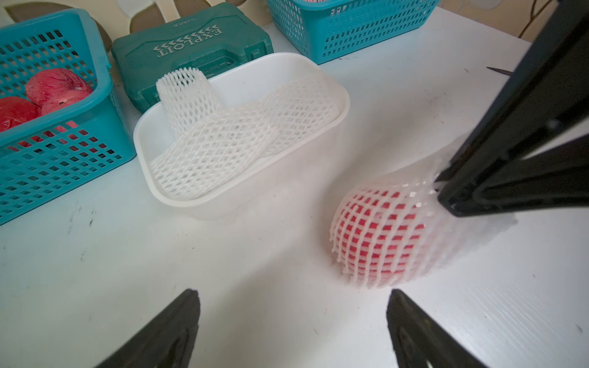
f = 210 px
Can you confirm the netted apple near (379, 235) lies to the right of the end effector?
=> Yes
how far is the netted apple near (379, 235) in front of gripper along the direction its pointing
(in meters)
=> About 0.059 metres
